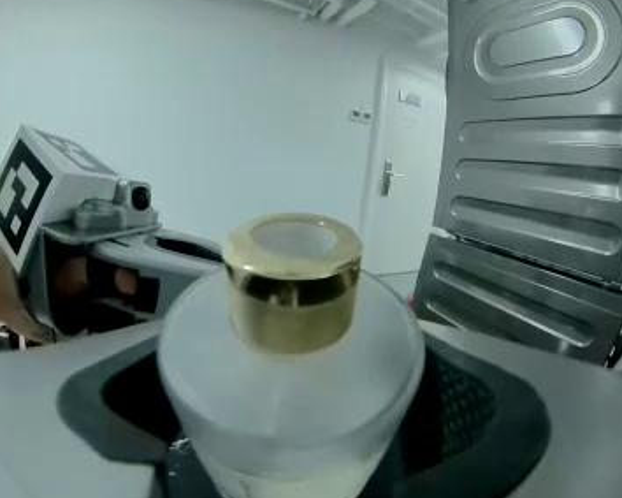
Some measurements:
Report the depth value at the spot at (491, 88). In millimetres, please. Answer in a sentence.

The spot at (491, 88) has a depth from the camera of 487 mm.

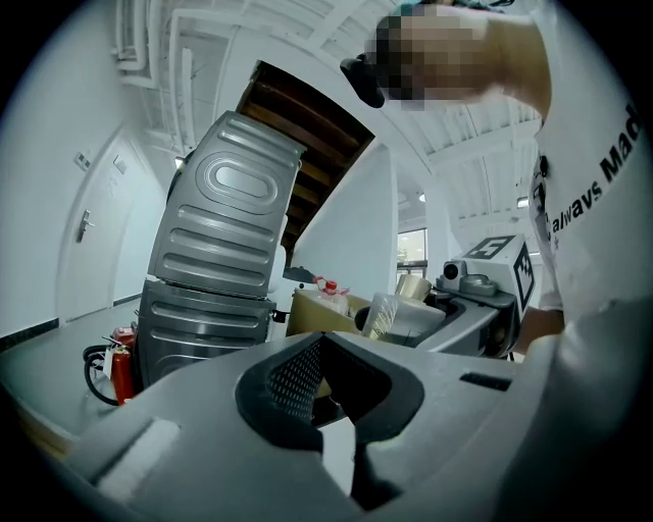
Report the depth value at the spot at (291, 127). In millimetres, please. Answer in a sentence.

The spot at (291, 127) has a depth from the camera of 1165 mm.

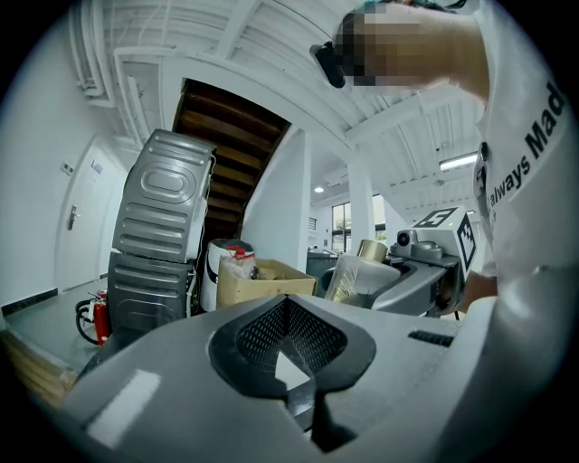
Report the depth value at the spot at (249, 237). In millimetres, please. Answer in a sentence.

The spot at (249, 237) has a depth from the camera of 2217 mm.

